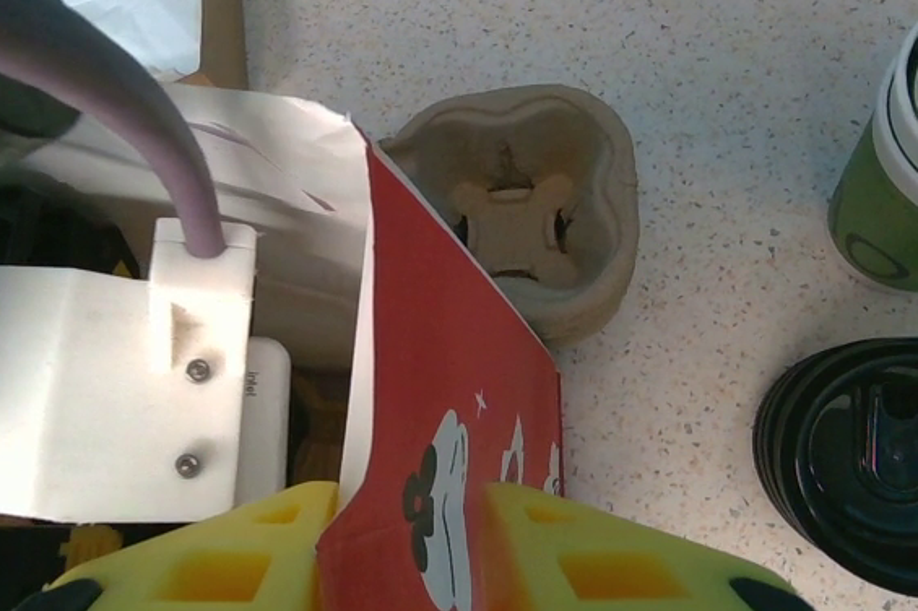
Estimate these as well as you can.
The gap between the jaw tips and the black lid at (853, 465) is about 22.8 cm.
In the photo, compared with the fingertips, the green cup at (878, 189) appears higher.
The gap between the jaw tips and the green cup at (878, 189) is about 23.0 cm.
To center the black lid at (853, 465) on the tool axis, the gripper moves 17.1 cm right and 9.8 cm down.
